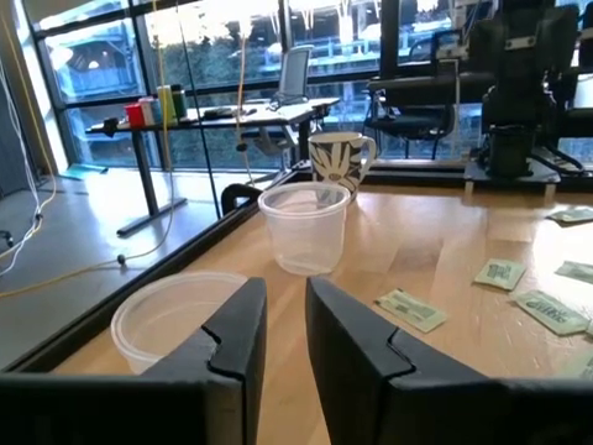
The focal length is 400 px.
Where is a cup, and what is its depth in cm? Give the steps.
Position in the image: (340, 165)
Edges: (309, 144), (367, 171)
Size in pixels = sqrt((367 - 309)^2 + (171 - 144)^2) = 64 px
Real size ≈ 10.6 cm
Depth = focal length * real size / size in pixels = 400 * 10.6 / 64 = 66.2 cm
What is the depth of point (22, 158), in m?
4.286
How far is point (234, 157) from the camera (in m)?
3.547
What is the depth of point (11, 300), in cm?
230.3
